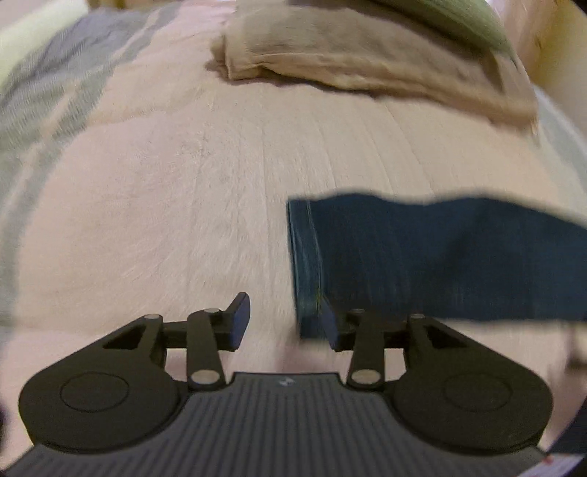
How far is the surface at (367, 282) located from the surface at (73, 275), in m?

about 0.261 m

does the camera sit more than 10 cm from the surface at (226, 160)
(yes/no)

yes

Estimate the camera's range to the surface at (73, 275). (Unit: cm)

about 19.1 cm

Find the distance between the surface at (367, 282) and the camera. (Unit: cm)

about 20.7 cm

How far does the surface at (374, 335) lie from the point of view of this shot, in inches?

about 3.4 in

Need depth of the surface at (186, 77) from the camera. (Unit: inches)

about 13.3 in

